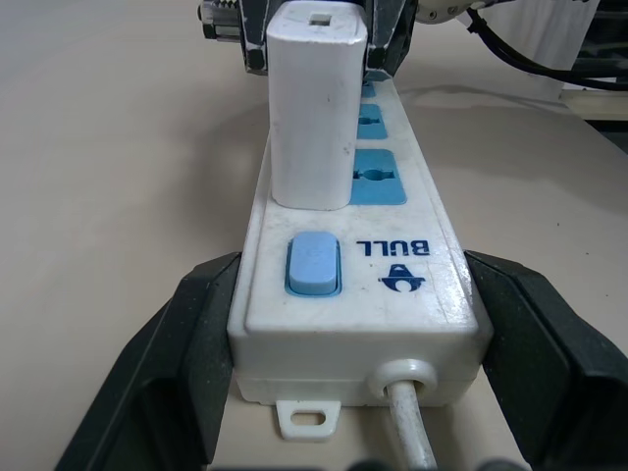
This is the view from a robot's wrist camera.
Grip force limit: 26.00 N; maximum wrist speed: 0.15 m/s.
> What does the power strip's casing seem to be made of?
White plastic
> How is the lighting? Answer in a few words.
Soft and somewhat dim
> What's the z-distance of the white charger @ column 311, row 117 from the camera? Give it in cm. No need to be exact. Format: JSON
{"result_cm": 9}
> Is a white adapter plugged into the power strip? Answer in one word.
Yes
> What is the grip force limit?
The grip force limit is 26.00 N.
